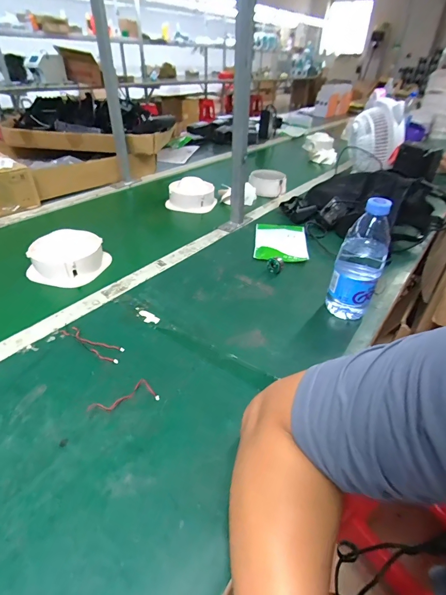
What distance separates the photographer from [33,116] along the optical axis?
105.7cm

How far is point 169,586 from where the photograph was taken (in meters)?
0.273

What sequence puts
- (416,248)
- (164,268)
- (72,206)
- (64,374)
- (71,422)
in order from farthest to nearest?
(72,206)
(416,248)
(164,268)
(64,374)
(71,422)

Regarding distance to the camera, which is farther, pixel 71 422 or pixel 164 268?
pixel 164 268

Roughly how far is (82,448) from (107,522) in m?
0.084

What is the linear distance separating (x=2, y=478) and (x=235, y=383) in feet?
0.889

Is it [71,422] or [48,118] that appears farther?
[48,118]

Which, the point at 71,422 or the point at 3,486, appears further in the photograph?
the point at 71,422

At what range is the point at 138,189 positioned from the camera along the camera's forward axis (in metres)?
1.072

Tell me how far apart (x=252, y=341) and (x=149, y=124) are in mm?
872

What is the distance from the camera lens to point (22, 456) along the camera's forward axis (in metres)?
0.348

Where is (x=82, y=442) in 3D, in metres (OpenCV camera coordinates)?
(-0.153, 0.159, 0.362)

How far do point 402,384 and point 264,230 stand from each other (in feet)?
2.149

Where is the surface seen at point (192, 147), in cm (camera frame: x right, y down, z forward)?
(-13.6, -66.0, 146.1)

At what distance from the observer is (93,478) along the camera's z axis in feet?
1.073

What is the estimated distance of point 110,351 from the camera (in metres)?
0.477

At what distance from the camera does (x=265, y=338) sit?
0.518 meters

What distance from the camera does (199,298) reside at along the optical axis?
588mm

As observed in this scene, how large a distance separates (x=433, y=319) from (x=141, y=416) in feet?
2.086

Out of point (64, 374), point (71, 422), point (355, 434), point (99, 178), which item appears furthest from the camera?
point (99, 178)

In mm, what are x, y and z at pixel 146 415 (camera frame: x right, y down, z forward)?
(-91, 141, 394)

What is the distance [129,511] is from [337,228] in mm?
763

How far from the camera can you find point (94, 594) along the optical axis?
10.38 inches
